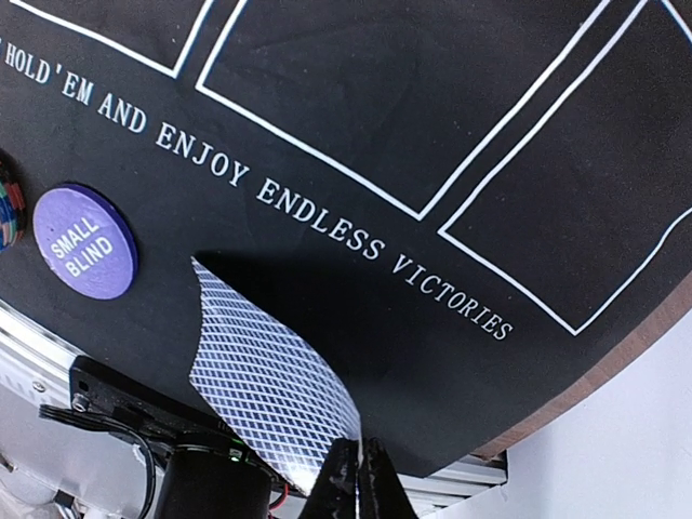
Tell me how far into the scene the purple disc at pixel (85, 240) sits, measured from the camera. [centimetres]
Estimated at 10.4 centimetres.
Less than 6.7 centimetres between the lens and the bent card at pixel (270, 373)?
no
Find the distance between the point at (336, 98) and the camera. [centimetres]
Roughly 8.4 centimetres from the viewpoint.
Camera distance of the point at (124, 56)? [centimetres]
Maybe 7.4 centimetres.
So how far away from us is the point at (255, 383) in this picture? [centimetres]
The point at (255, 383) sits about 8.8 centimetres away.
